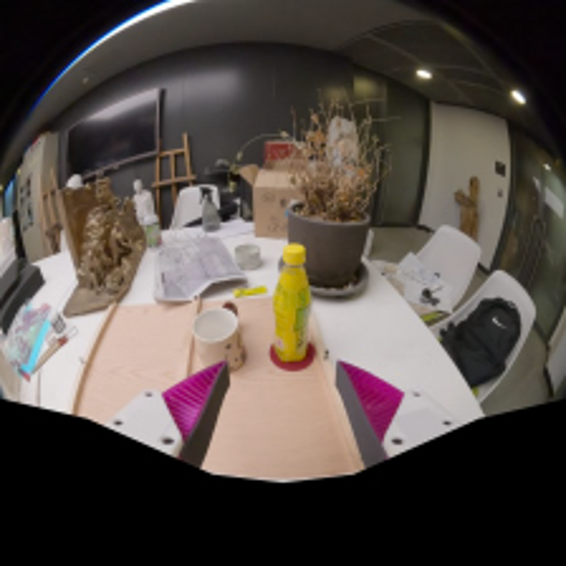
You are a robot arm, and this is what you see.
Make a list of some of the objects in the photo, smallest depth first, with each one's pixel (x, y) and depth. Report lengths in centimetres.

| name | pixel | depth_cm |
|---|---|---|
| wooden board | [274, 423] | 30.7 |
| yellow bottle | [291, 299] | 32.8 |
| red round coaster | [296, 365] | 40.5 |
| white mug | [216, 332] | 41.4 |
| cardboard box | [274, 190] | 79.2 |
| spray bottle | [210, 221] | 93.7 |
| white chair | [451, 253] | 105.3 |
| white chair | [188, 208] | 168.2 |
| wooden easel | [190, 178] | 202.6 |

